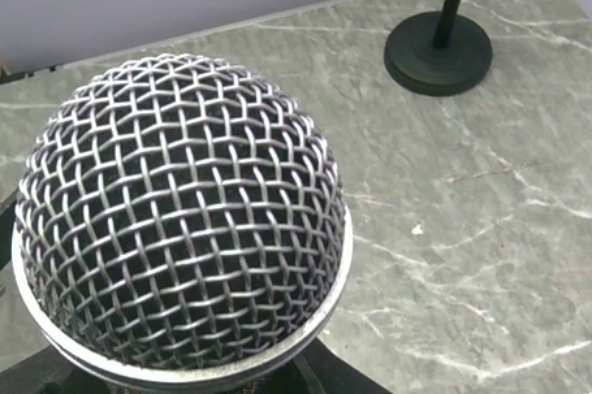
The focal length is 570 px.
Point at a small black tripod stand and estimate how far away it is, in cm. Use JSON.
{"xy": [439, 52], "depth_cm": 61.8}
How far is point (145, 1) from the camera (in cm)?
69.6
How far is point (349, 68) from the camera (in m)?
0.648
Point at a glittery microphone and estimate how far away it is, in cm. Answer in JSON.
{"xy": [181, 256], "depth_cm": 7.5}
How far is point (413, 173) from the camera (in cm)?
57.5
